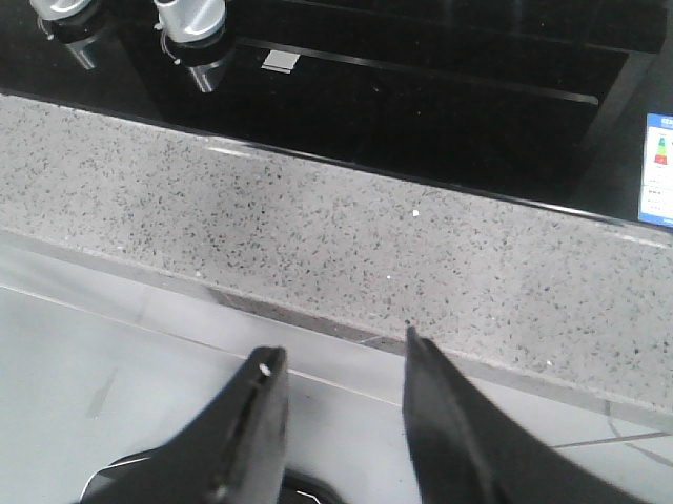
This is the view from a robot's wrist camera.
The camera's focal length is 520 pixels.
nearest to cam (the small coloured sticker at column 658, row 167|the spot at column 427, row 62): the small coloured sticker at column 658, row 167
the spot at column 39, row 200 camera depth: 304 millimetres
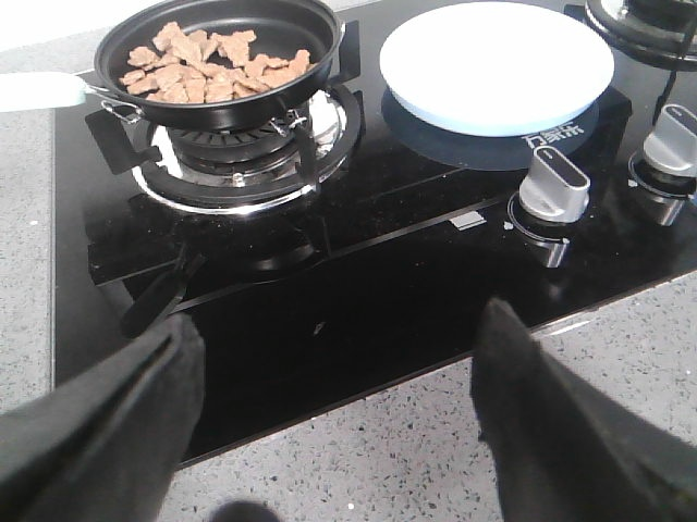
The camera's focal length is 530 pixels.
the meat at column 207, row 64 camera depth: 369 millimetres
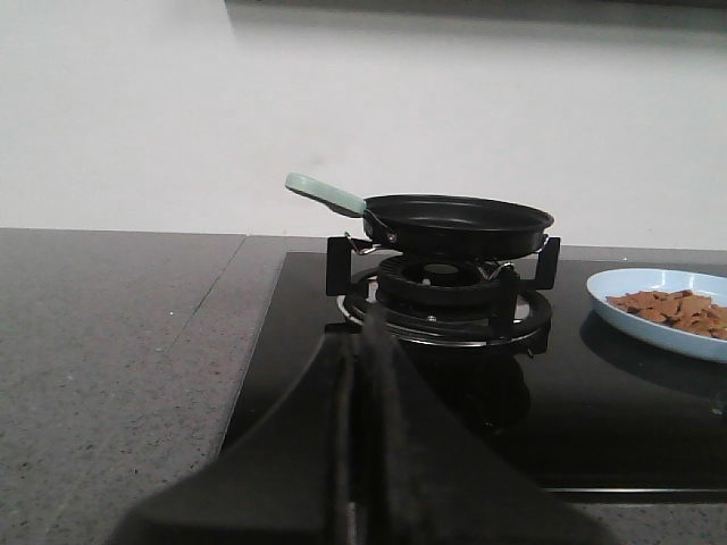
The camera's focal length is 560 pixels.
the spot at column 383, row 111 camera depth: 709 millimetres
